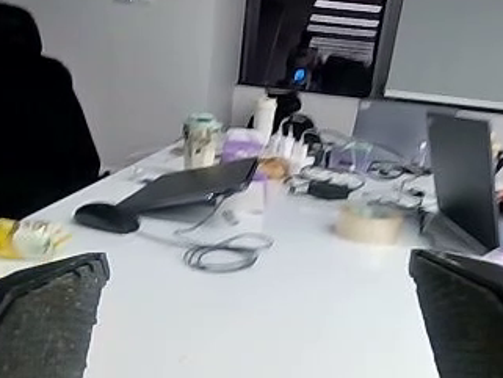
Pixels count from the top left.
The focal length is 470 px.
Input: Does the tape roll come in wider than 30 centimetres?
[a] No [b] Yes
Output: a
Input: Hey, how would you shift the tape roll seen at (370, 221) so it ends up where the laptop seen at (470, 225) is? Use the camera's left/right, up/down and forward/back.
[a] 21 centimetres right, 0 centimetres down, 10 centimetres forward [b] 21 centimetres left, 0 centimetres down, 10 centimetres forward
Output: a
